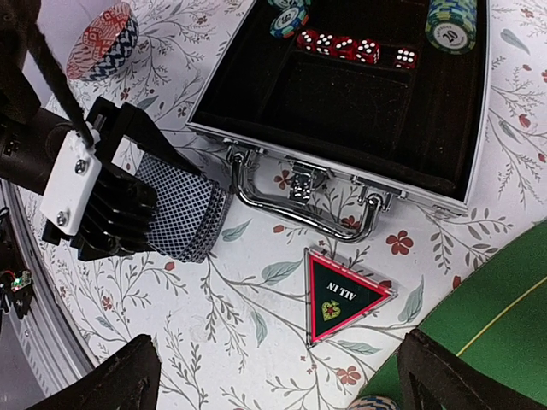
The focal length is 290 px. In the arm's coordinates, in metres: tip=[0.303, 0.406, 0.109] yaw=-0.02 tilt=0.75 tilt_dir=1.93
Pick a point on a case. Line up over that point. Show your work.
Case: at (394, 131)
Where the gripper would land: (325, 314)
Gap right in the picture: about 0.057 m
Gap up in the picture: about 0.118 m
Picture right, in the arm's axes = (cos(yaw), sin(yaw)) = (cos(-0.02), sin(-0.02)) = (1.000, -0.020)
Picture up, in the arm's axes = (-sin(yaw), cos(yaw)) = (0.020, 1.000)
Move = gap right * picture right + gap up * picture up = 0.057 * (1.000, -0.020) + 0.118 * (0.020, 1.000) = (0.059, 0.117) m
Target = tip + move = (0.303, 0.406) + (0.059, 0.117) = (0.362, 0.523) m
Distance to move = sqrt(0.059^2 + 0.117^2) = 0.131 m
Lined up to begin with (within 0.02 m)? 0.131 >= 0.02, so no
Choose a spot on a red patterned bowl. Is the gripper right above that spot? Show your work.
Red patterned bowl: at (101, 38)
Where the gripper would land: (325, 314)
Gap right in the picture: about -0.271 m
Gap up in the picture: about 0.333 m
Picture right, in the arm's axes = (cos(yaw), sin(yaw)) = (cos(-0.02), sin(-0.02)) = (1.000, -0.020)
Picture up, in the arm's axes = (-sin(yaw), cos(yaw)) = (0.020, 1.000)
Move = gap right * picture right + gap up * picture up = -0.271 * (1.000, -0.020) + 0.333 * (0.020, 1.000) = (-0.264, 0.338) m
Target = tip + move = (0.303, 0.406) + (-0.264, 0.338) = (0.039, 0.744) m
Distance to move = sqrt((-0.264)^2 + 0.338^2) = 0.429 m
Lined up (within 0.02 m)? 0.429 >= 0.02, so no
